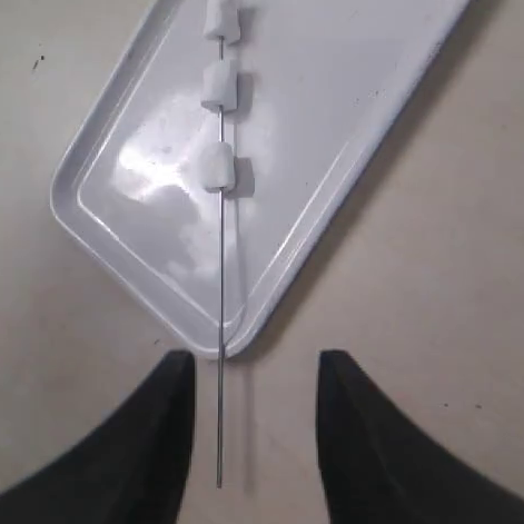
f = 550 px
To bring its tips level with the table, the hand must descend 15.1 cm.
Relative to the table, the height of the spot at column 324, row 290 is 0.0 cm.
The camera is 25.8 cm above the table.
